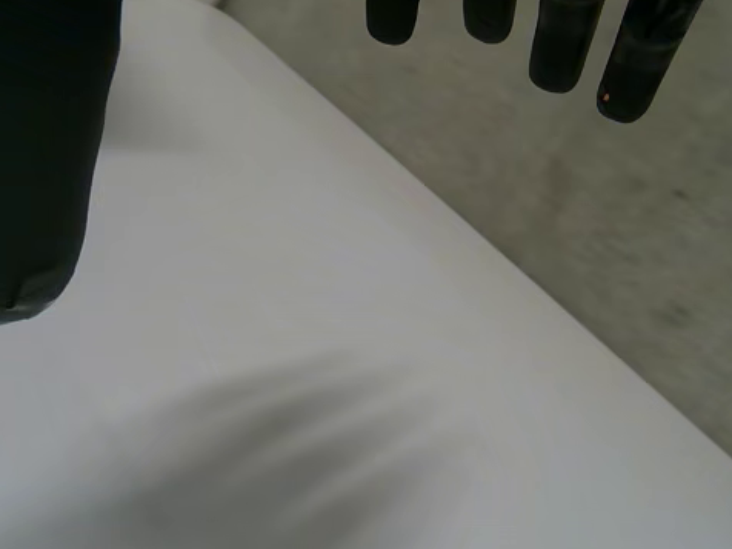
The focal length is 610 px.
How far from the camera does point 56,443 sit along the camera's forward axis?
0.678 ft

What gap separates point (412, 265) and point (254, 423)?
0.888ft

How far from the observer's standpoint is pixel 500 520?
1.009ft

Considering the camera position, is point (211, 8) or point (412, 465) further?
point (211, 8)

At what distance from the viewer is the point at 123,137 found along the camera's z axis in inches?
15.99

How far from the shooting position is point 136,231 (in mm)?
329

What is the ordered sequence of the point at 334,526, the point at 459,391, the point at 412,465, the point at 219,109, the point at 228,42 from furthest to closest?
the point at 228,42 > the point at 219,109 > the point at 459,391 > the point at 412,465 > the point at 334,526

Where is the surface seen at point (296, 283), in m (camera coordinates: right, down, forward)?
(-0.043, 0.006, 0.379)

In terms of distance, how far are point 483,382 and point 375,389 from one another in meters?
0.11

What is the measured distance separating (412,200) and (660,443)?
338 mm

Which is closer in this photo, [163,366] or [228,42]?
[163,366]

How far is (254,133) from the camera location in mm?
552

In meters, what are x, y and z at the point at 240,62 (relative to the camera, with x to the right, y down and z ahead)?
(-0.152, -0.258, 0.729)

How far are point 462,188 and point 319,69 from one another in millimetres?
280

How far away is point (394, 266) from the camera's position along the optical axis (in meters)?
0.49

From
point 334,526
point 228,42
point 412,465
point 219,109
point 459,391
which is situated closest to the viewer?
point 334,526

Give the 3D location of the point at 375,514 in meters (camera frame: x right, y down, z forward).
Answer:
(0.004, 0.103, 0.264)

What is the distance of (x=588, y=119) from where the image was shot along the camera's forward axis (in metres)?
0.64

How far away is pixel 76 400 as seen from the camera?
225 millimetres

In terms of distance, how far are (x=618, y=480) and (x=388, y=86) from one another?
54.9cm

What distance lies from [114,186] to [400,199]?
0.35m

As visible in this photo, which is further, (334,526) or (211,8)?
(211,8)

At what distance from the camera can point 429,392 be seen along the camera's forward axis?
0.37 m
